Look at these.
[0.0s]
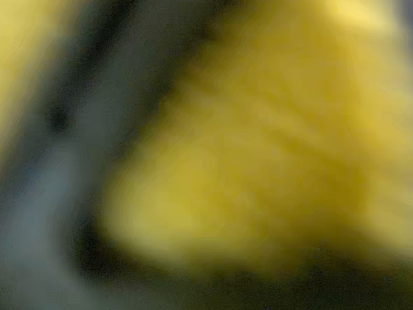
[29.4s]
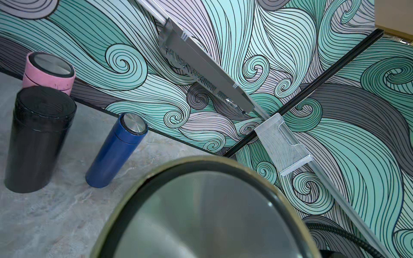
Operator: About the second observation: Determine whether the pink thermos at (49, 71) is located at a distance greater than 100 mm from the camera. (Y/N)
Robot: Y.
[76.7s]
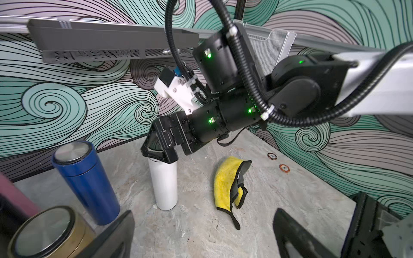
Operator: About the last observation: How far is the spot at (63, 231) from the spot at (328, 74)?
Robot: ~365 mm.
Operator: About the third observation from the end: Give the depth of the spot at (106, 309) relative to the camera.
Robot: ~75 mm.
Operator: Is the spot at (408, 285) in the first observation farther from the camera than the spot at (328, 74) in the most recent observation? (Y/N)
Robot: N.
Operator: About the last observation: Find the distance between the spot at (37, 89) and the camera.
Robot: ~416 mm.
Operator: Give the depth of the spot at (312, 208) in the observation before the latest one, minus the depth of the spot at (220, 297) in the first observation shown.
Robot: 564 mm.
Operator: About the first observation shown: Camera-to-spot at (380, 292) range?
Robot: ~62 mm.
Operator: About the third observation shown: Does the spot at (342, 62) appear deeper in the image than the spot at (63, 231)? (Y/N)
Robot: N.
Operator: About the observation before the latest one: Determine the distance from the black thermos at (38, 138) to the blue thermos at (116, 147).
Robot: ~118 mm.
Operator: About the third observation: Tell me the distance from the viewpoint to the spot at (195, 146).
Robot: ~244 mm.
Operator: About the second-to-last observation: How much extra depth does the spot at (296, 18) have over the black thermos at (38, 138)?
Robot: ~317 mm.
